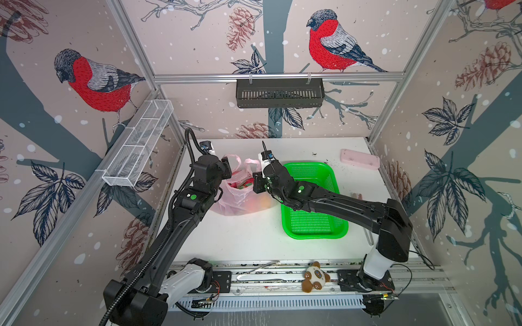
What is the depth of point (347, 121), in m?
1.203
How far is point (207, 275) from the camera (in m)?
0.654
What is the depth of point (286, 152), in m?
1.187
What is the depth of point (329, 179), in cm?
96.9
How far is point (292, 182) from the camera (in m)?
0.611
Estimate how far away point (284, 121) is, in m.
1.208
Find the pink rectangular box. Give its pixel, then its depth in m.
(364, 160), 1.108 m
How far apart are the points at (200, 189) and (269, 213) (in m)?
0.438
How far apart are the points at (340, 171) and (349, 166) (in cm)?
6.4
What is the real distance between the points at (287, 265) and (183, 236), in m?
0.470
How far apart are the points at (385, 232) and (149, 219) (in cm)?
97.1
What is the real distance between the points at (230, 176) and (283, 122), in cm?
63.5
